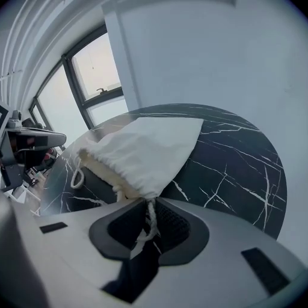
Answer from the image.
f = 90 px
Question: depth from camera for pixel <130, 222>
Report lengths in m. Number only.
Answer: 0.071

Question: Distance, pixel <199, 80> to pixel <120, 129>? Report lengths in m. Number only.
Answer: 0.682

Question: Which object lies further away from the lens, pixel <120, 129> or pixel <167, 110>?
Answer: pixel <167, 110>

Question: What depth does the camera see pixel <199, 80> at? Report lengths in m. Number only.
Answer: 0.533

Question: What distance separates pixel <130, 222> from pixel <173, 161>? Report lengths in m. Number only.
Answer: 0.112

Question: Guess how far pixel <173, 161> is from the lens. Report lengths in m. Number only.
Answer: 0.154

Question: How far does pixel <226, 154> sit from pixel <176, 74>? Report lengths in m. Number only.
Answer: 0.711

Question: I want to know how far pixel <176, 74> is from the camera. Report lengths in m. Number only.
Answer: 0.541

